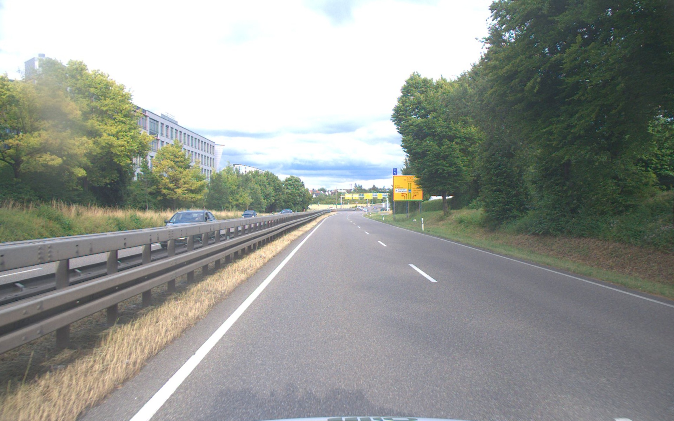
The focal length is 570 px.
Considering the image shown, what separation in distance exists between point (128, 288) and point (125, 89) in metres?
47.9

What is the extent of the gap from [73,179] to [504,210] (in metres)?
34.8

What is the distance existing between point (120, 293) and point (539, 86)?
2090 cm

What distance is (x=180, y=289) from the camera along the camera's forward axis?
1055 cm

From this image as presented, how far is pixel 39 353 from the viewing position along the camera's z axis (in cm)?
585

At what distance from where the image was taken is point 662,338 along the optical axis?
276 inches

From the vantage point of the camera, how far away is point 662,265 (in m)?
17.1

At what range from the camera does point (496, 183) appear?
115ft

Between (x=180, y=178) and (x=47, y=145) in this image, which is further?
(x=180, y=178)

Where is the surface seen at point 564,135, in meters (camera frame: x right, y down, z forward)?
(9.95, -3.06, 25.44)

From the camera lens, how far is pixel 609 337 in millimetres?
6993

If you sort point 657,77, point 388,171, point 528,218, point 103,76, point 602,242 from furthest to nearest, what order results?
1. point 388,171
2. point 103,76
3. point 528,218
4. point 602,242
5. point 657,77

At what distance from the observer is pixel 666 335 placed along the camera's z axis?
7110 millimetres

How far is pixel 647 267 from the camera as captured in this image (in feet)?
57.9

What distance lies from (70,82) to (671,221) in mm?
46887

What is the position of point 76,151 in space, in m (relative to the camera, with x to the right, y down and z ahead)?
(-18.69, -3.70, 39.73)

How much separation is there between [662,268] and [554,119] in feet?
35.9

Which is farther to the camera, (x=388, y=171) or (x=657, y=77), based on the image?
(x=388, y=171)

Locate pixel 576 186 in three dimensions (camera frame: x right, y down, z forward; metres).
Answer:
(10.67, -0.88, 25.86)

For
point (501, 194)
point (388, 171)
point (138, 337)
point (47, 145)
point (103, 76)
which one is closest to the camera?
point (138, 337)

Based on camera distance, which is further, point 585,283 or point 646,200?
point 646,200

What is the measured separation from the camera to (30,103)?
3685 cm

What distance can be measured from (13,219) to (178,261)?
24.6m
